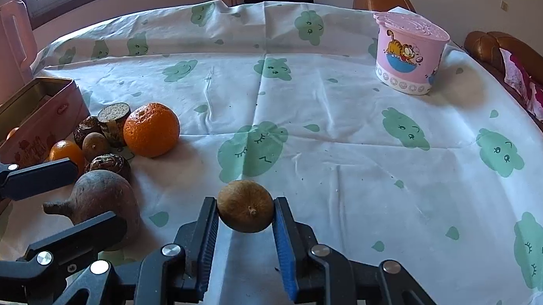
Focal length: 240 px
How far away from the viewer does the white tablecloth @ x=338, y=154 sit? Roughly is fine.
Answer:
That's 18 cm.
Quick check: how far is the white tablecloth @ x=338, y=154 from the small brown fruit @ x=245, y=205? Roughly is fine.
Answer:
approx 10 cm
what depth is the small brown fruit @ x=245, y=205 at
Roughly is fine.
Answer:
About 11 cm from the camera.
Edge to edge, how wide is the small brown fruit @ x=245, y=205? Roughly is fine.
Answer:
About 3 cm.
